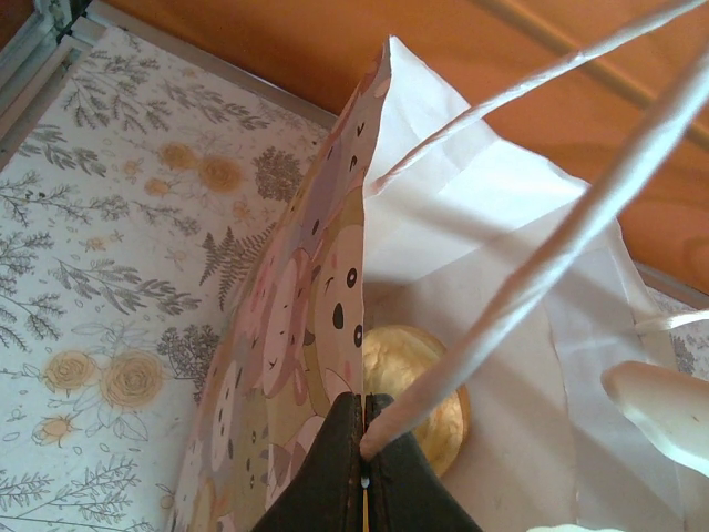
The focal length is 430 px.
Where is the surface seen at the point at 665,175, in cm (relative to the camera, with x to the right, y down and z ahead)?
(37.9, -10.9, 52.2)

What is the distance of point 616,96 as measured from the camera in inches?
17.47

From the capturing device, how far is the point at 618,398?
15.3cm

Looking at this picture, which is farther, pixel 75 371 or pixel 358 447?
pixel 75 371

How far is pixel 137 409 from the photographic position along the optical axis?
1.016 ft

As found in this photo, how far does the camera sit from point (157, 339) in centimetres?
33.2

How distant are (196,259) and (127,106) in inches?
6.24

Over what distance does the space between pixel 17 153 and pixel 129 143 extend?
0.081 meters

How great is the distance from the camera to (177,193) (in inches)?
14.99

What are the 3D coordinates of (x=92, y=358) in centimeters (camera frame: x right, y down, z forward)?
(-18.9, 6.7, 30.9)

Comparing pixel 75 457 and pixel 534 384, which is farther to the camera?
pixel 75 457

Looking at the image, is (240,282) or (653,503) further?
(240,282)

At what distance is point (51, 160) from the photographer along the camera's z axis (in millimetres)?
345

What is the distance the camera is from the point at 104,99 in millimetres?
383

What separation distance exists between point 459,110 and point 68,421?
1.026 ft

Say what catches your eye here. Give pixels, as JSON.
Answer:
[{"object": "cord handle", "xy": [521, 277]}]

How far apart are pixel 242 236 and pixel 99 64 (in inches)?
8.09

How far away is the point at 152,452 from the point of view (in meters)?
0.304
